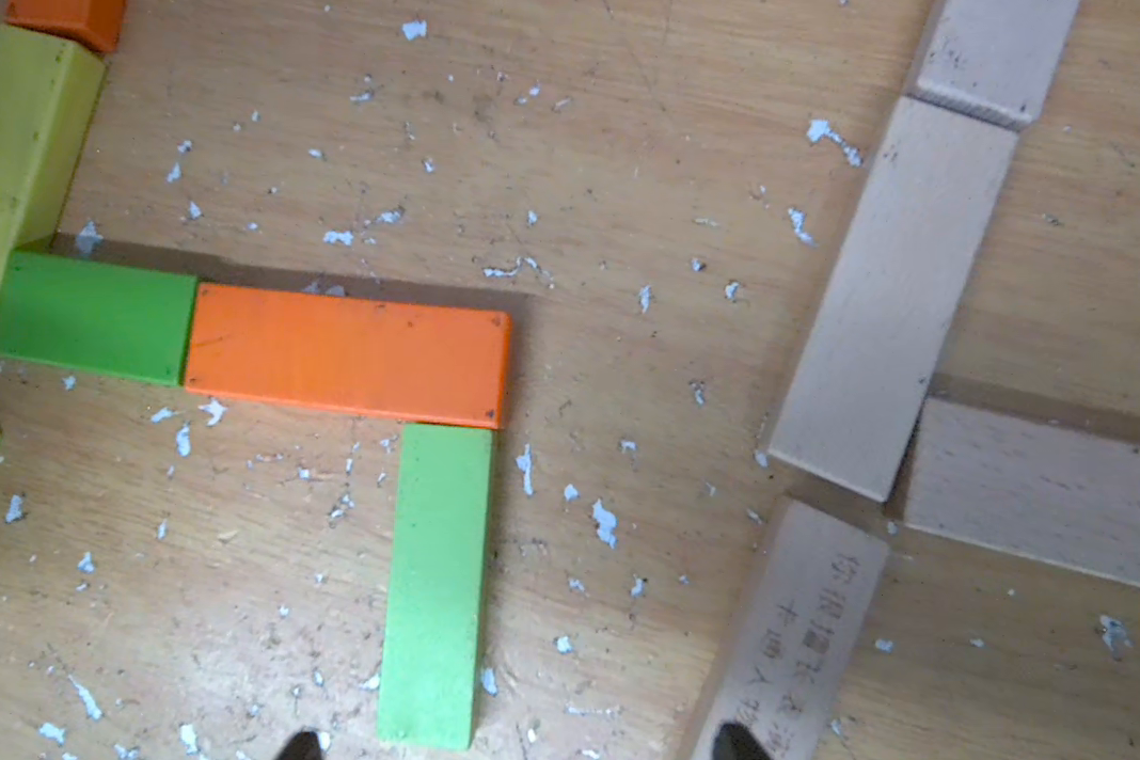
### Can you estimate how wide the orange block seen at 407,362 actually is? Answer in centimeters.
around 3 cm

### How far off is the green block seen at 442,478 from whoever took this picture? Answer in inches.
around 7 in

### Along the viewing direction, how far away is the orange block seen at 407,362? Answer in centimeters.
around 19 cm

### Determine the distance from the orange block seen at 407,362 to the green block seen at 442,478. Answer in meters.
around 0.03 m

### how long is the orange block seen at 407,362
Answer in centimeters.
around 9 cm

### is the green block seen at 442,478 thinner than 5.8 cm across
yes

